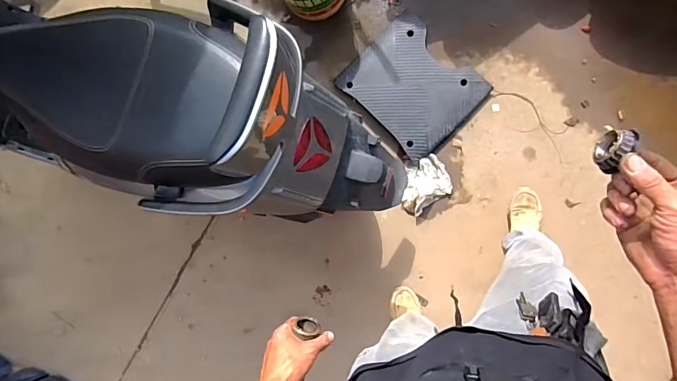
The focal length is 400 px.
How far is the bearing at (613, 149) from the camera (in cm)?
41.6
